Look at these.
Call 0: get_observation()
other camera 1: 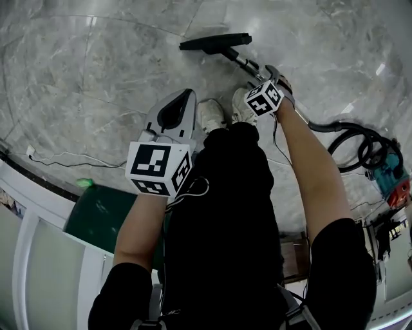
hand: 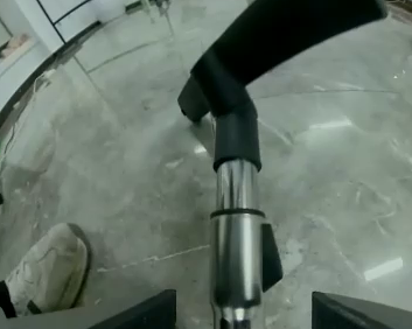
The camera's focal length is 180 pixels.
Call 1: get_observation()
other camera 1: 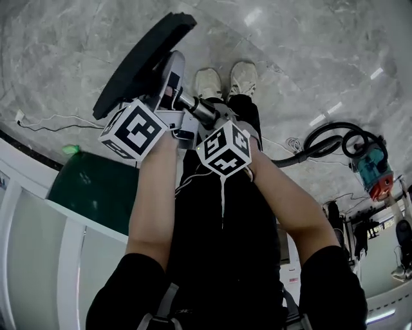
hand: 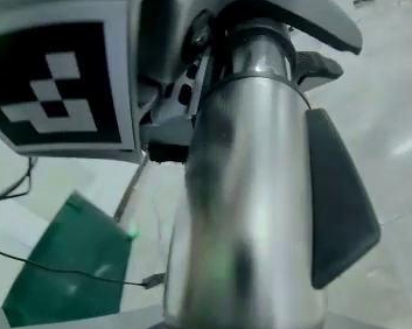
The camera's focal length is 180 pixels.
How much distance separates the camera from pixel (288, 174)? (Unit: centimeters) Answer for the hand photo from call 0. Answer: About 20.5 cm
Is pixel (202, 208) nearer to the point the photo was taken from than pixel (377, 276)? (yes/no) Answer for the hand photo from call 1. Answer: Yes
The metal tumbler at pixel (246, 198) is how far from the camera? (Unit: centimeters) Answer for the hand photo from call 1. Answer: About 10.0 cm
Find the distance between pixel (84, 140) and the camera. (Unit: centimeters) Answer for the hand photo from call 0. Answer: About 37.9 cm
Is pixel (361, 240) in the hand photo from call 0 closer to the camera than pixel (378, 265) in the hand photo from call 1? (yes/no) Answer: Yes
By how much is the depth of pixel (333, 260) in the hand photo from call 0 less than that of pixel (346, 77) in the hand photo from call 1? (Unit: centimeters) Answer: 66.2 cm
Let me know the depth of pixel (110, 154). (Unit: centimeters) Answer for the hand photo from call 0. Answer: About 32.0 cm
